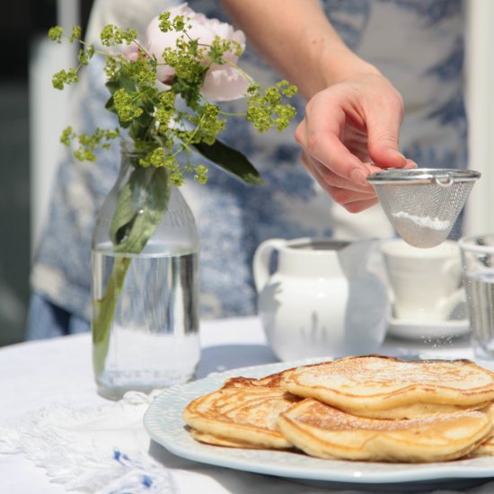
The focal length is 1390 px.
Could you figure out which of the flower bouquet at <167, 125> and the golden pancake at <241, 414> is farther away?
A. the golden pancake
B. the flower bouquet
B
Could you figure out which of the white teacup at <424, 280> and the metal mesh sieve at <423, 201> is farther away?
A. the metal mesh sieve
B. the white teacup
B
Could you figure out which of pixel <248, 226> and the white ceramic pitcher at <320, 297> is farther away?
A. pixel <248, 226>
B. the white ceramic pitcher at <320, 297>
A
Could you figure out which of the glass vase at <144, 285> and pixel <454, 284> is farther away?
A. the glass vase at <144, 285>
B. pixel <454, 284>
B
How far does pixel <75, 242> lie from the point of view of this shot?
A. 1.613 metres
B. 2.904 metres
A
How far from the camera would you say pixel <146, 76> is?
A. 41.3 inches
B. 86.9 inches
A
